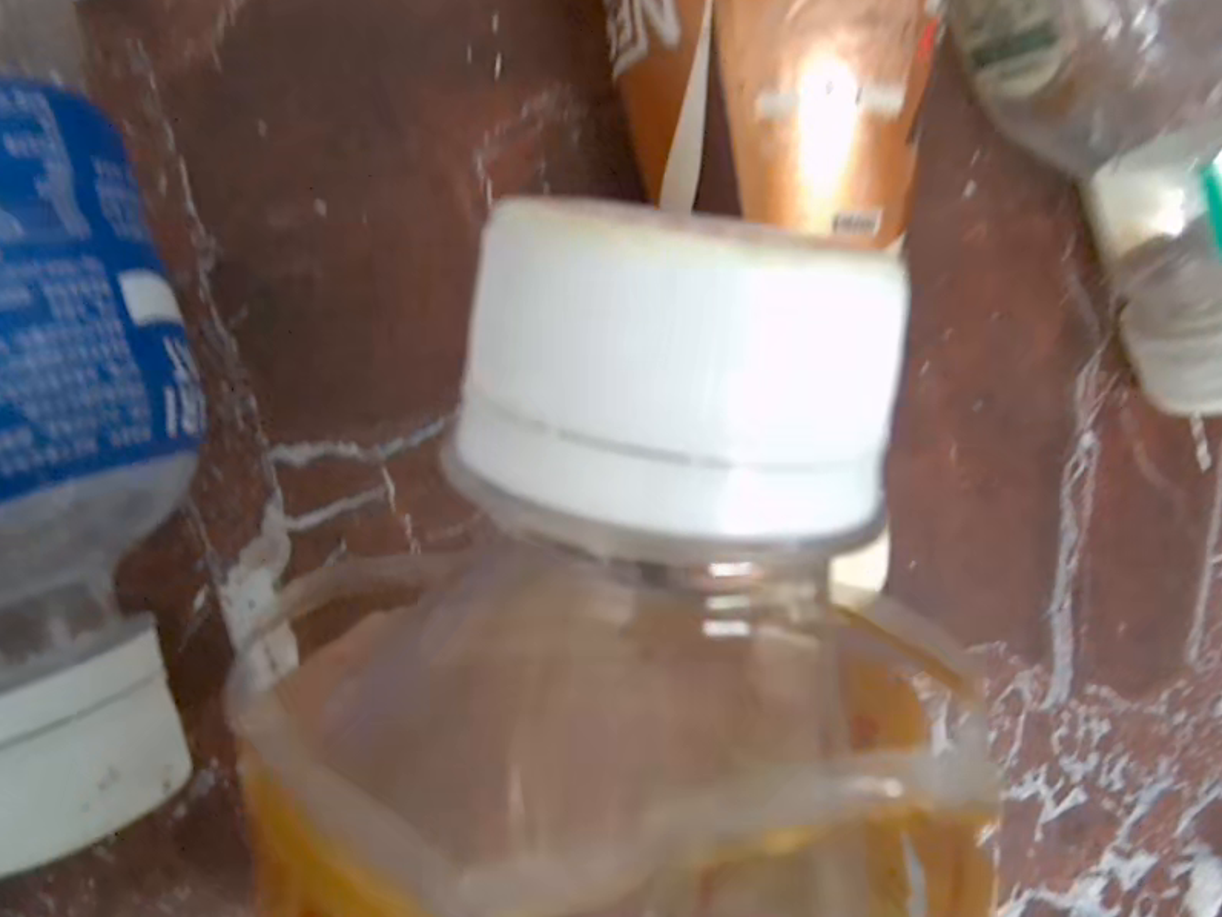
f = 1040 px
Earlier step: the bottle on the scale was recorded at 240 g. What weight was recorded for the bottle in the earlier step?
The recorded weight was 240 g.

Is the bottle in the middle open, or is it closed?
It is closed, with its lid in place.

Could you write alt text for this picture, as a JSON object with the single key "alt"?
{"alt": "Blurry close-up of a clear plastic bottle with a white lid, with other bottles and orange-brown packaging around it on a scuffed reddish-brown surface"}

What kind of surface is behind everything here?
A worn reddish-brown surface with whitish marks

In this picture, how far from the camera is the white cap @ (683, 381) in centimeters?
7.4

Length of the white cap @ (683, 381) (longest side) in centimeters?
3.3

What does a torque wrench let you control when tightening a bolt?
How much turning force is applied

